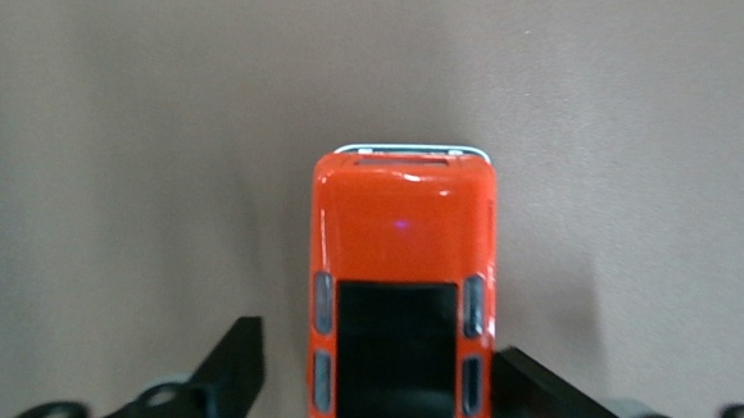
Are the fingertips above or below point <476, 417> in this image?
above
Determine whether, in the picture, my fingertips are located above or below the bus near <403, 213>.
below
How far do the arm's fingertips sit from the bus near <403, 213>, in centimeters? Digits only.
6.2
